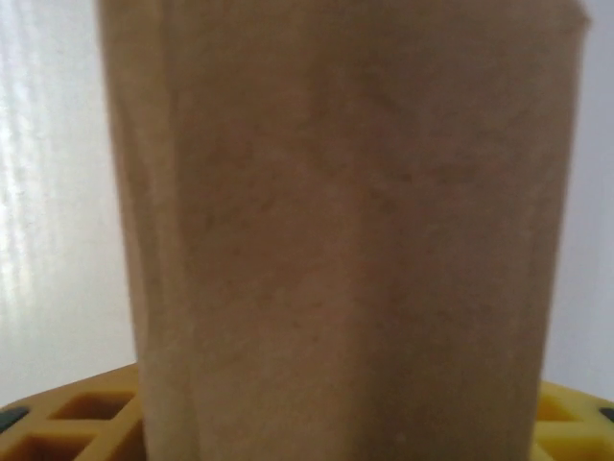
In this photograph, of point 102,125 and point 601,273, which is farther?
point 601,273

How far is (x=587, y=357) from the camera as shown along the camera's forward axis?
181 millimetres

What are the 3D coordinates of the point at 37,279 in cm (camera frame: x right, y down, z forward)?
(-9.3, 1.7, 12.7)

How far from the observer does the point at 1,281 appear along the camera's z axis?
0.125m

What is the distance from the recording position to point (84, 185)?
12.4 centimetres

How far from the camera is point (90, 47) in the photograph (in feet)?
0.378

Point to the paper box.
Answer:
[336, 221]

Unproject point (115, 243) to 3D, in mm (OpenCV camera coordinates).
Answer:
(-67, 5, 129)

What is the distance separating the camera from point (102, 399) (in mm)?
70

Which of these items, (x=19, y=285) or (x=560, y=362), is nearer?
(x=19, y=285)

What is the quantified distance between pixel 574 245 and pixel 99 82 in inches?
7.77

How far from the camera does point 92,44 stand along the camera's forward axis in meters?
0.115

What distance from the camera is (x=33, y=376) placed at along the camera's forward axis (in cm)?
13.5

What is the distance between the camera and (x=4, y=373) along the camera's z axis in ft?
0.434

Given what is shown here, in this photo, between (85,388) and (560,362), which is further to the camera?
(560,362)

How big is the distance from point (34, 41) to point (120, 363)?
111 mm

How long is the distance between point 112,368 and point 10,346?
35 mm
